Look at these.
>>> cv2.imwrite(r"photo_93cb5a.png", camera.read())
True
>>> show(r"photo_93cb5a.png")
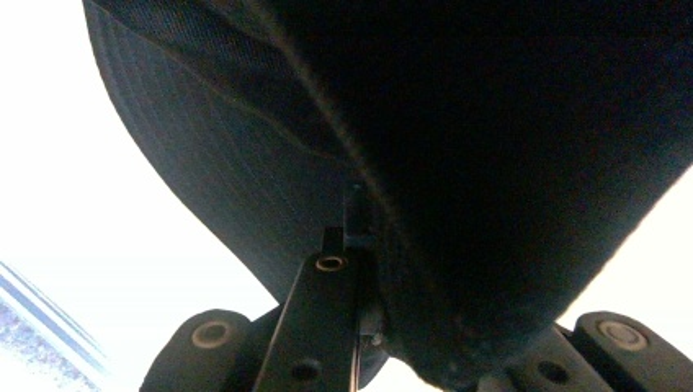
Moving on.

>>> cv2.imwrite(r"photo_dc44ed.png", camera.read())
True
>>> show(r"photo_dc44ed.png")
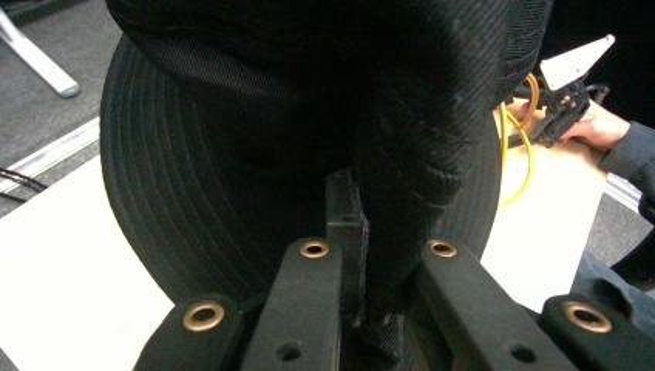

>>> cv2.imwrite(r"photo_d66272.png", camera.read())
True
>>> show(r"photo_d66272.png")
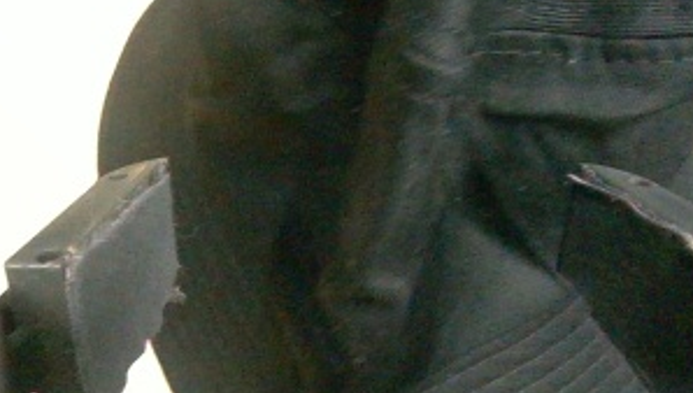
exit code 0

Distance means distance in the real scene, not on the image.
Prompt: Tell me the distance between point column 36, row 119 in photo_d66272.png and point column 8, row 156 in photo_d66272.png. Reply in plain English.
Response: The 3D distance between point column 36, row 119 in photo_d66272.png and point column 8, row 156 in photo_d66272.png comes to 2.9cm.

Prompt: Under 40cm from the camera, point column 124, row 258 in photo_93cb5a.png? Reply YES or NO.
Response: YES

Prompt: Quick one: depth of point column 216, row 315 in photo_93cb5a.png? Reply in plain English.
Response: Measured from the camera, point column 216, row 315 in photo_93cb5a.png is 6.3cm away.

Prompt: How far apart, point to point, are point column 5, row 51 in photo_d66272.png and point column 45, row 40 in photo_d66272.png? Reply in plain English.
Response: The distance separating point column 5, row 51 in photo_d66272.png and point column 45, row 40 in photo_d66272.png is roughly 2.7cm.

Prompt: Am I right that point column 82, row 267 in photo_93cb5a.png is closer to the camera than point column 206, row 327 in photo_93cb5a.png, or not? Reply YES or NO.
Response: NO

